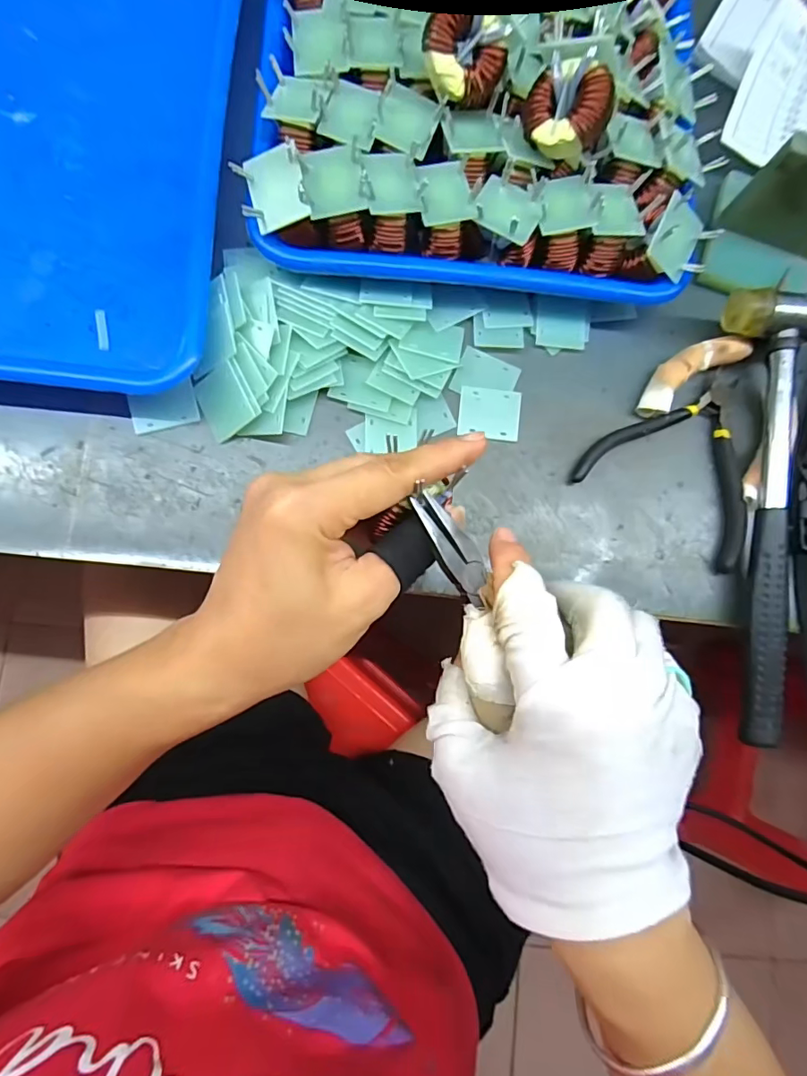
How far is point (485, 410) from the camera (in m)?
0.29
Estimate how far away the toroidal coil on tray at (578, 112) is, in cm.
25.5
